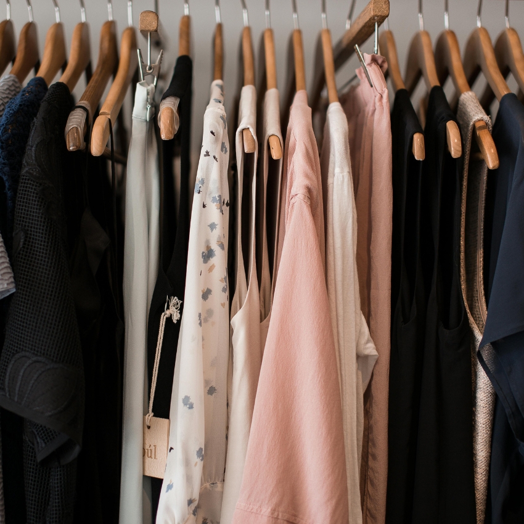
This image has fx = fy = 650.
Q1. What's the depth to the wooden hanger at (462, 85) (m)?
A1. About 0.761 m.

Q2. Calculate the distance from the wooden price tag at (155, 447) to the wooden hanger at (462, 85). (Unit: m)
A2. About 0.531 m.

Q3. What depth does the camera see the string cord on tag at (159, 347) at (m)?
A3. About 0.676 m.

Q4. Give me the direct distance from pixel (399, 217) to the string cord on tag at (159, 347). (Unit: m)
A4. About 0.299 m.

Q5. If I'm looking through this camera, how far away is the wooden price tag at (155, 447) (m)?
A5. About 0.679 m.

Q6. I need to know if pixel (214, 247) is closer than 0.3 m to the camera. Write 1 for yes and 0 for no.
A6. 0

Q7. What's the length of the vector from pixel (383, 208) to pixel (214, 247) (m)?
A7. About 0.188 m.

Q8. which is deeper pixel (399, 217) or pixel (322, 368)
A8. Pixel (399, 217).

